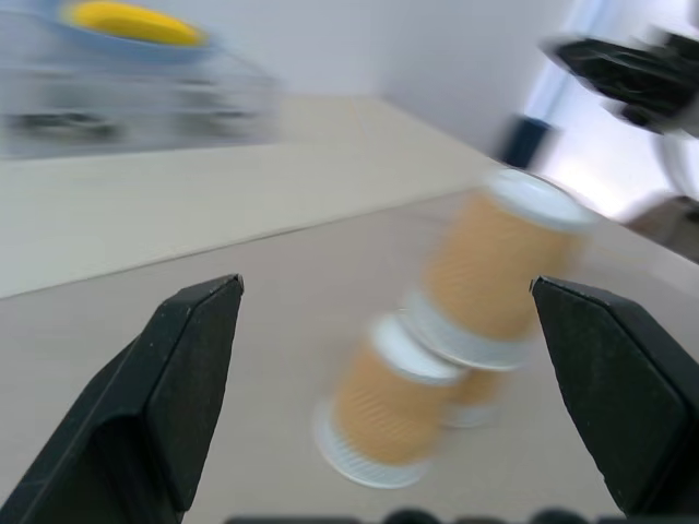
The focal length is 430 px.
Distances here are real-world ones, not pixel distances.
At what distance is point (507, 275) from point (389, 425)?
9.6cm

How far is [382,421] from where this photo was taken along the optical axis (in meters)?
0.222

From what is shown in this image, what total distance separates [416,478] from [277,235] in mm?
255

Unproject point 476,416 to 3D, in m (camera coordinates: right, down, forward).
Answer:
(0.084, 0.102, 0.283)

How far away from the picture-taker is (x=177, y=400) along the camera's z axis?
67 millimetres

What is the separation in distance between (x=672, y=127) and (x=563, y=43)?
0.344ft

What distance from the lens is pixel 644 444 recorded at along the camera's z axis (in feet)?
0.215

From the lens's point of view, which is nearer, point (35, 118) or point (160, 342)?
point (160, 342)

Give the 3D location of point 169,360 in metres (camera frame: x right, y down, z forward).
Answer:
(-0.027, 0.015, 0.066)

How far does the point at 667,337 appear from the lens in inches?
2.77

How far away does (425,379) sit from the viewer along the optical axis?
204 mm

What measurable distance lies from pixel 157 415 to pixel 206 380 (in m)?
0.017

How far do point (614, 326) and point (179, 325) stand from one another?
0.245 feet

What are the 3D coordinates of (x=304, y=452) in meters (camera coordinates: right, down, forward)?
(-0.027, 0.111, 0.251)

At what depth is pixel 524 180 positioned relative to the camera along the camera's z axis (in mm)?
203

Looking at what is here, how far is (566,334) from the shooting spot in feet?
0.291

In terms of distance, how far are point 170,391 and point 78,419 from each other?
12mm

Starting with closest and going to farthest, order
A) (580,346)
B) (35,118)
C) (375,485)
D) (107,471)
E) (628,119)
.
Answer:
(107,471) → (580,346) → (375,485) → (628,119) → (35,118)

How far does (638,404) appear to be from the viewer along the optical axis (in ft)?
0.221

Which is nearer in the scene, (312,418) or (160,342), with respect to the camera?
(160,342)

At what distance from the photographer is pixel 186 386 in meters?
0.070

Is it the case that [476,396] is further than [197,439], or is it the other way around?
[476,396]

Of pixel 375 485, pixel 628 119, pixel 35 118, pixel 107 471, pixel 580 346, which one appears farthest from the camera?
pixel 35 118
